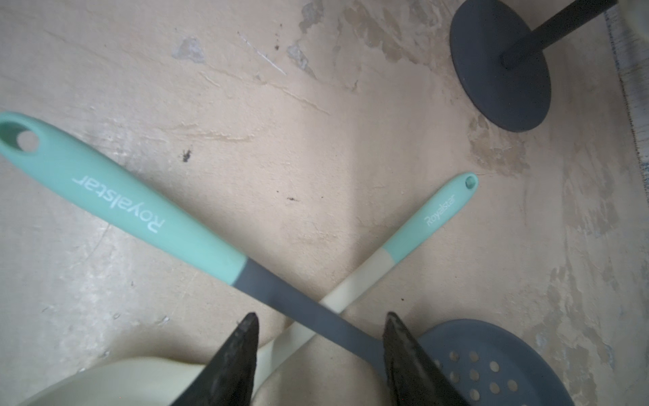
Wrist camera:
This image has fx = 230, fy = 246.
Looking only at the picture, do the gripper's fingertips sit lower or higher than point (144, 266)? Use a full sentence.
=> The gripper's fingertips are lower in the picture.
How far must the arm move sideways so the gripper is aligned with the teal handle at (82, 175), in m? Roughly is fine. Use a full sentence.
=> For the fingers to line up with the teal handle at (82, 175), the hand should shift 0.10 metres left.
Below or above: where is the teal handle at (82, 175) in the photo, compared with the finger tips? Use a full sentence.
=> In the photo, the teal handle at (82, 175) is above the finger tips.
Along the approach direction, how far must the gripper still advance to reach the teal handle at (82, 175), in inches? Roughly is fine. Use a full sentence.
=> Only counting the approach direction, the teal handle at (82, 175) is forward of the fingertip plane by 1 inch.
